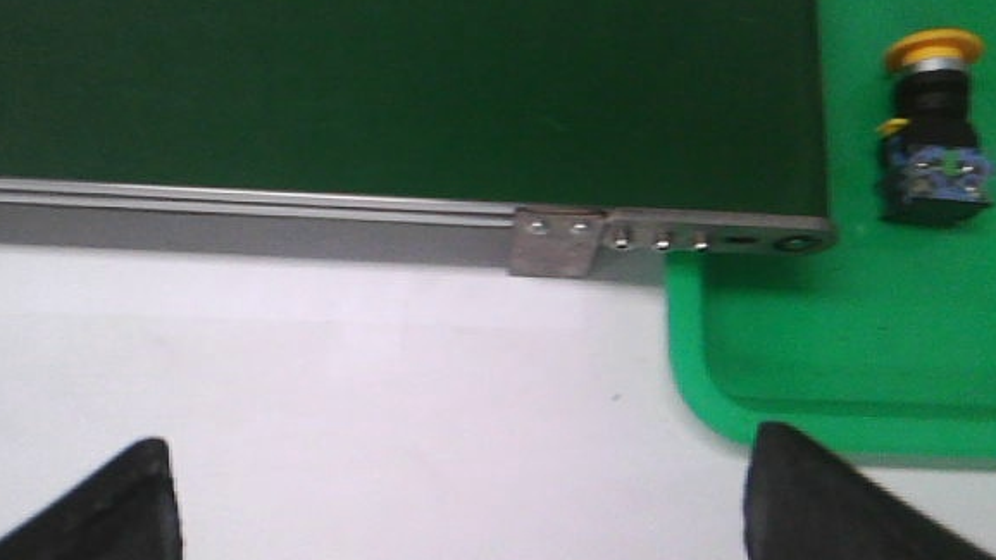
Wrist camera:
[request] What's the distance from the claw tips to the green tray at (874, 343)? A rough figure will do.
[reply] 287 millimetres
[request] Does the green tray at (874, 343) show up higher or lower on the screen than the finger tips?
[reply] higher
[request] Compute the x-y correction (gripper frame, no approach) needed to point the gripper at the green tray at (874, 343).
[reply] right by 166 millimetres, down by 82 millimetres
